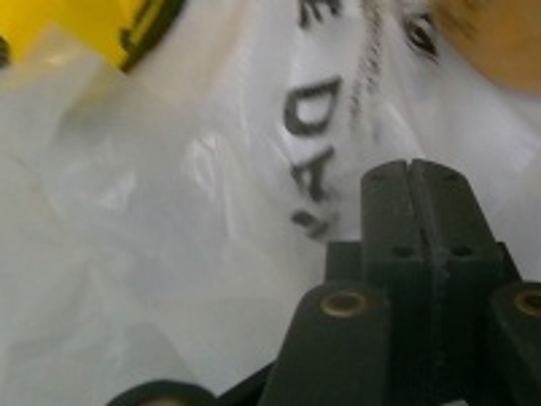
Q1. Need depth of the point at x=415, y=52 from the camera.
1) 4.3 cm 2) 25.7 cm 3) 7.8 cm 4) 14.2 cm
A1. 4

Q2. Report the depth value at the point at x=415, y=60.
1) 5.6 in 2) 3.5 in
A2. 1

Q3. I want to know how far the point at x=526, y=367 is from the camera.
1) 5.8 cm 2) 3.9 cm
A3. 1

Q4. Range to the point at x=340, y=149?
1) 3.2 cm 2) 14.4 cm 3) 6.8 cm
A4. 2

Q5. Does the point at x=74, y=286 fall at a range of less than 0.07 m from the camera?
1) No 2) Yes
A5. 1

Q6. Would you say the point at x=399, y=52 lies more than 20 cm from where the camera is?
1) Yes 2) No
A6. 2

